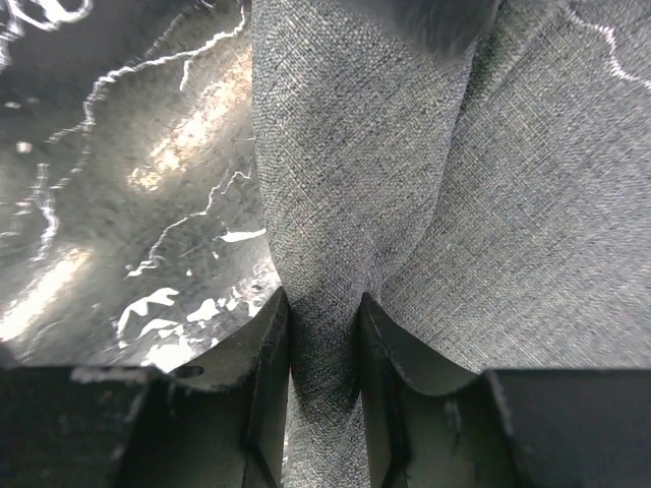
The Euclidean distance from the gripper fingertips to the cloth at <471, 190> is six centimetres.
